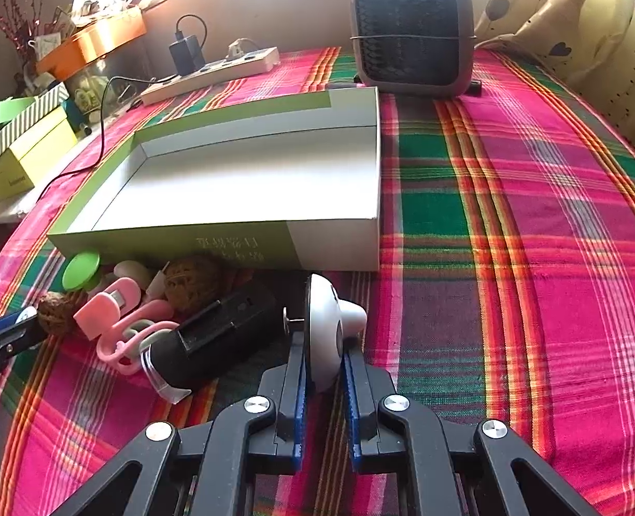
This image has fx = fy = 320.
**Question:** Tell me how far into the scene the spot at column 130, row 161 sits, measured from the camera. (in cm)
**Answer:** 26.7 cm.

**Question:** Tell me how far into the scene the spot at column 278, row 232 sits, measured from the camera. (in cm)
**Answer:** I'd estimate 13.8 cm.

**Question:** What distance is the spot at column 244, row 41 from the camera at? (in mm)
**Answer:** That's 453 mm.

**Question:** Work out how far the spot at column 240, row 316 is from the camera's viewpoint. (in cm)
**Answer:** Around 12.6 cm.

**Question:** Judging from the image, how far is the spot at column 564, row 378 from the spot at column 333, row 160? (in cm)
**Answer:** roughly 19.2 cm

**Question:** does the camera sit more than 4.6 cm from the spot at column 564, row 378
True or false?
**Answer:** true

